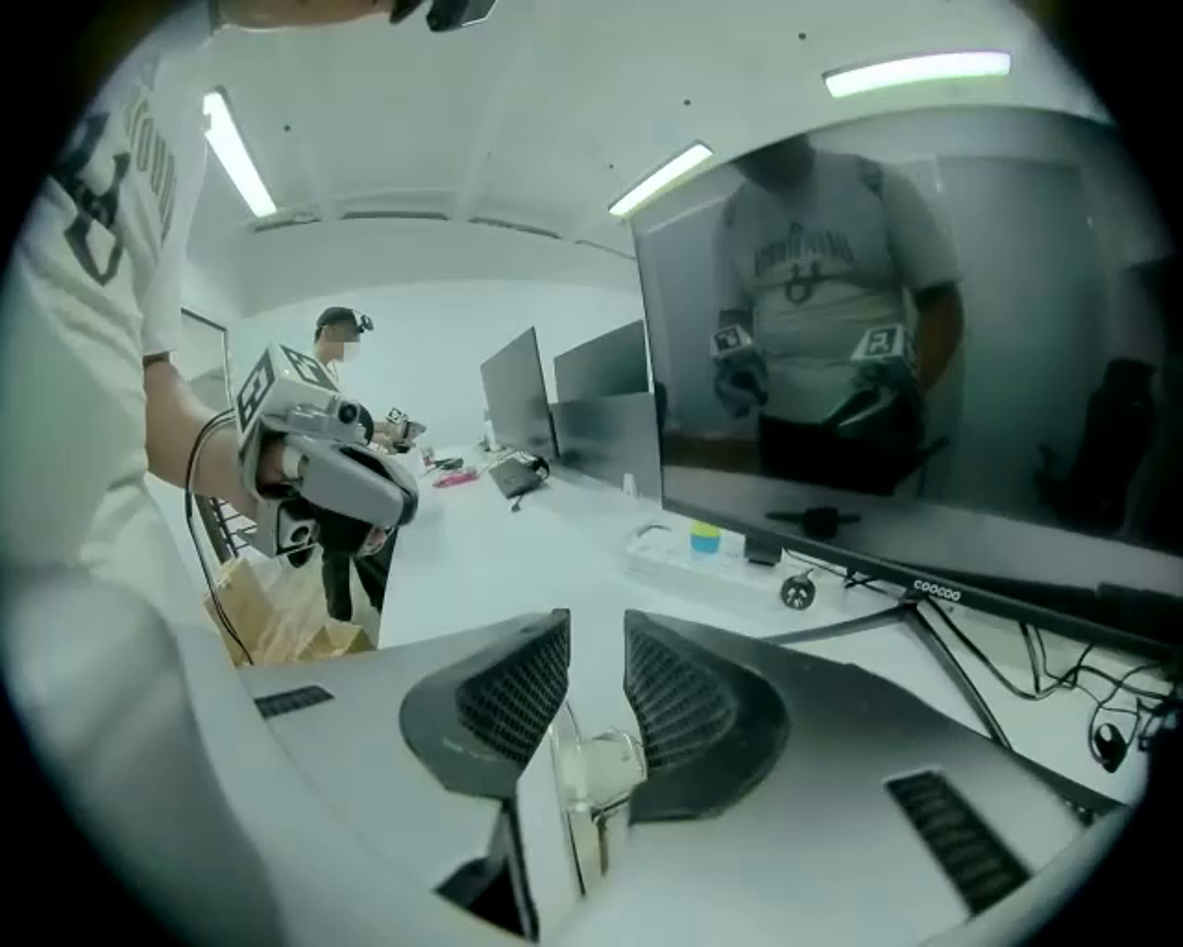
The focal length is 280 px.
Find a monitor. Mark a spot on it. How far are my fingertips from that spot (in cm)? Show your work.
Where the fingertips would meet: at (579, 607), depth ~ 10.7 cm
Monitor: at (514, 385), depth ~ 87.6 cm
Forward = object depth - fingertip depth = 87.6 - 10.7 = 76.9 cm
Right of the fingertips ~ -26.5 cm
Down from the fingertips ~ -35.1 cm
Total distance = sqrt(forward**2 + right**2 + down**2) = sqrt(76.9**2 + (-26.5)**2 + (-35.1)**2) = 88.6 cm
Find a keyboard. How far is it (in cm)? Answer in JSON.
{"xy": [511, 474], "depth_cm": 99.3}
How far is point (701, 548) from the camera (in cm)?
38.3
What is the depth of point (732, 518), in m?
0.286
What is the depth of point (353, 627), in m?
1.037
